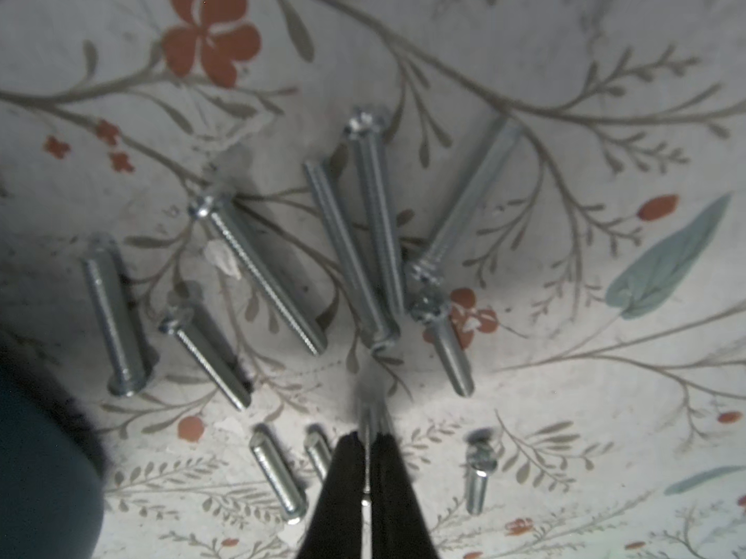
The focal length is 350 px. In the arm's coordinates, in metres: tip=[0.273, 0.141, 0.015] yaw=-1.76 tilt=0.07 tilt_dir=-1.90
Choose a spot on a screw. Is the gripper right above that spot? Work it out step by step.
Screw: pixel (210, 206)
Going straight down, the gripper lands at: (374, 425)
Error right in the picture ≈ -0.032 m
Error up in the picture ≈ 0.065 m
Picture right, in the arm's axes = (cos(yaw), sin(yaw)) = (cos(-1.76), sin(-1.76)) = (-0.188, -0.982)
Picture up, in the arm's axes = (-sin(yaw), cos(yaw)) = (0.982, -0.188)
Move = error right × picture right + error up × picture up = -0.032 × (-0.188, -0.982) + 0.065 × (0.982, -0.188) = (0.070, 0.019) m
New position = tip + move = (0.273, 0.141) + (0.070, 0.019) = (0.343, 0.160) m
Length of the move = √(0.070² + 0.019²) = 0.073 m
Lined up (within 0.02 m)? 0.073 ≥ 0.02, so no
